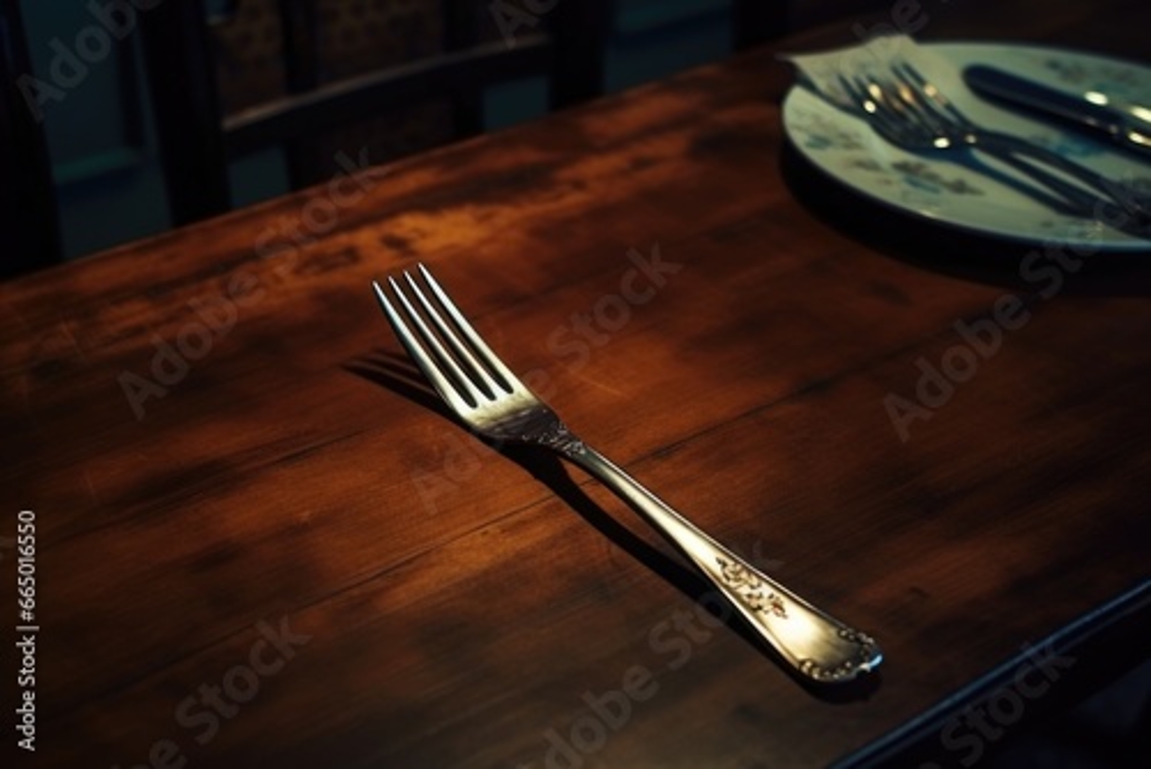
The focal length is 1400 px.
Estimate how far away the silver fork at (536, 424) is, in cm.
55.7
